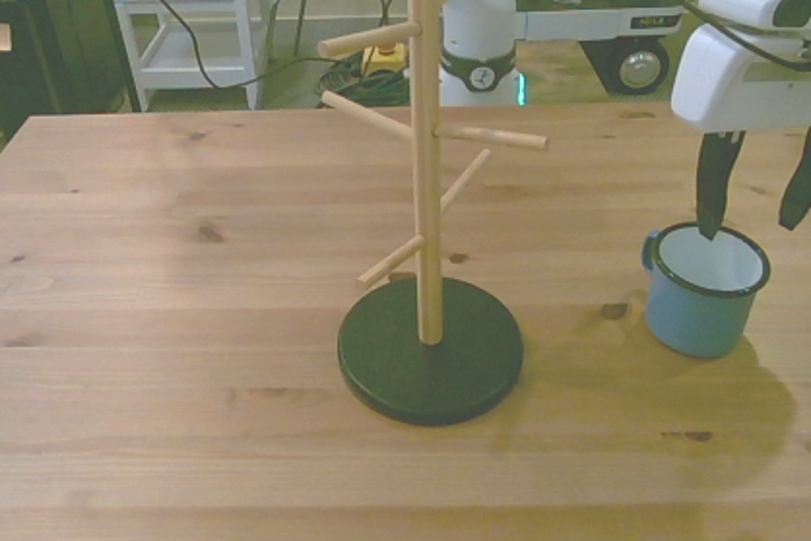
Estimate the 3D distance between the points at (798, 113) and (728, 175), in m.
0.068
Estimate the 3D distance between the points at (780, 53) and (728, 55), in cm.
5.2
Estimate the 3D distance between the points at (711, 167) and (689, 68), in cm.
8.9
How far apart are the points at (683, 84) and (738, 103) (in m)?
0.040
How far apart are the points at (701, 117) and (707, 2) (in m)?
0.083
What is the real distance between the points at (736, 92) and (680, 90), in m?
0.038
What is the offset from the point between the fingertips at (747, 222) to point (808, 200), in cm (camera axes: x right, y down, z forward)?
4.8, -1.8, -0.4
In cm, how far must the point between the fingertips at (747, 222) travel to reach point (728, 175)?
7.1
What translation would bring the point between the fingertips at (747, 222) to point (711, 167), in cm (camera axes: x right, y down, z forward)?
-4.9, -4.6, -4.0
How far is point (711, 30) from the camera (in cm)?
54.0
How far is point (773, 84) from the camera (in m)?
0.551
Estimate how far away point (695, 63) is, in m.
0.544
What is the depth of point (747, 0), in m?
0.514
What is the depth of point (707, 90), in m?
0.533
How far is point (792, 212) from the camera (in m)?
0.634
